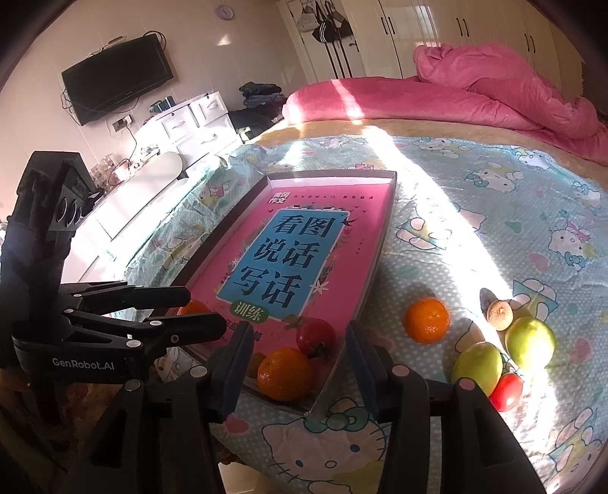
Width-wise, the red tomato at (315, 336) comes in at 3.0 cm.
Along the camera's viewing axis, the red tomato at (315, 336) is 16.9 cm out.
